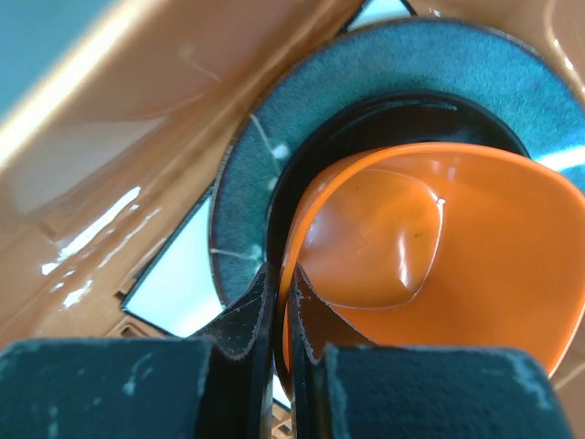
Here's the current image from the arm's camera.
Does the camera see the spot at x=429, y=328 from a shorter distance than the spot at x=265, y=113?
No.
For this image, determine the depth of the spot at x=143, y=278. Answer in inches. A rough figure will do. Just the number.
7
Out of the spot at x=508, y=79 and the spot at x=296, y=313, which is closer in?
spot at x=296, y=313
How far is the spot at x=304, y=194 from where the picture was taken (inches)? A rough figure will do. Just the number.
7
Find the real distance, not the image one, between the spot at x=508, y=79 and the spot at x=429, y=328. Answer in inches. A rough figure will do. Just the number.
5
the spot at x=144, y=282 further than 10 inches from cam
No.
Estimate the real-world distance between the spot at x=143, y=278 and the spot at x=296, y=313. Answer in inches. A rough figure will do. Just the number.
5
